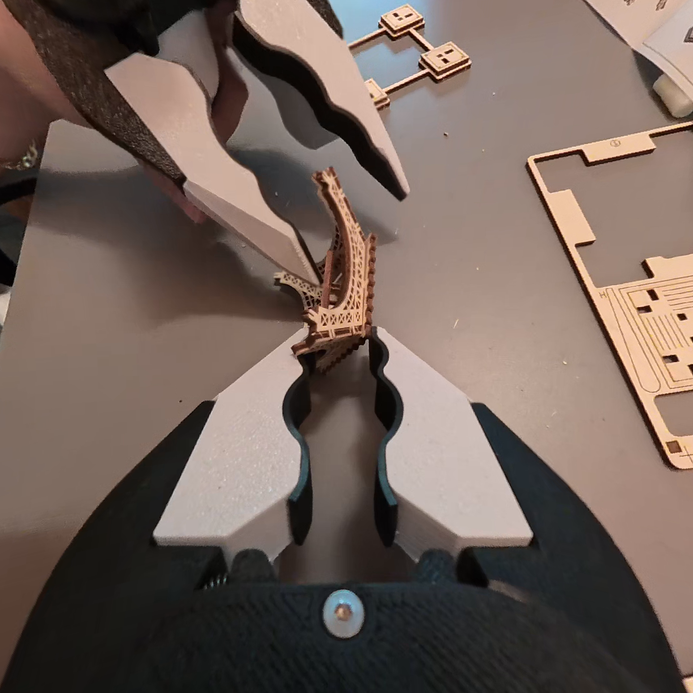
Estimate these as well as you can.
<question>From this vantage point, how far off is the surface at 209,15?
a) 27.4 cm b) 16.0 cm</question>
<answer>b) 16.0 cm</answer>
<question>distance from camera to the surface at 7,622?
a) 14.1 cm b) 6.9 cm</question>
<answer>a) 14.1 cm</answer>
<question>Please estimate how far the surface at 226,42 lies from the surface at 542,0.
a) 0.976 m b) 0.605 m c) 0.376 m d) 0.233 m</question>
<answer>d) 0.233 m</answer>
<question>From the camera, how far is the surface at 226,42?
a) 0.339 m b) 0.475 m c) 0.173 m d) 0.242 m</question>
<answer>c) 0.173 m</answer>
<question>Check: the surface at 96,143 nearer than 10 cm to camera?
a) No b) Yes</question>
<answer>a) No</answer>
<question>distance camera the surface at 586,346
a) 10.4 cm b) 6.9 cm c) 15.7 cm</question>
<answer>c) 15.7 cm</answer>
